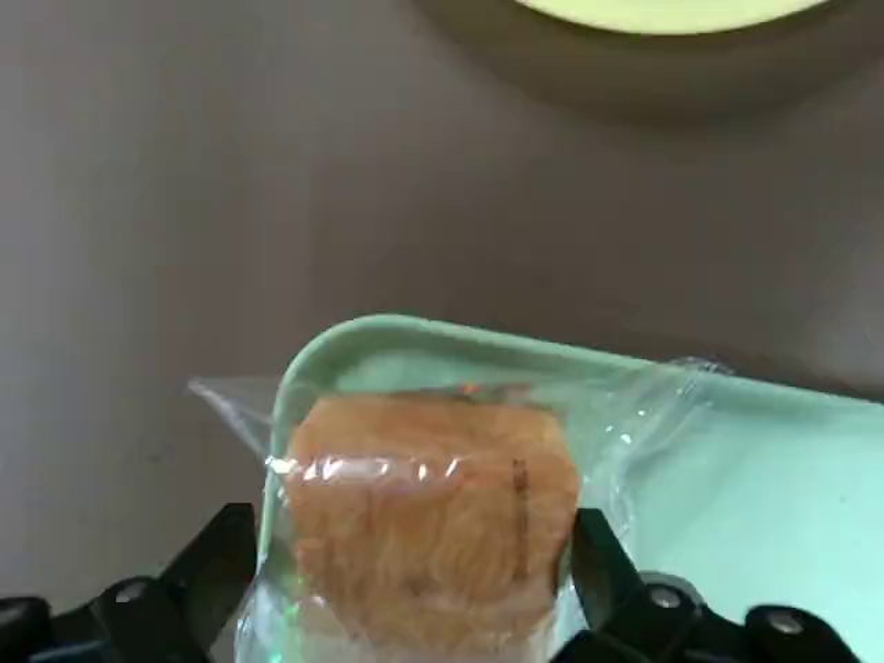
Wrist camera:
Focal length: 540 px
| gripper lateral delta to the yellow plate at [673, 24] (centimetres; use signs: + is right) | +6.3 |
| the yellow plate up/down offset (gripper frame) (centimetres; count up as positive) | +12.9 |
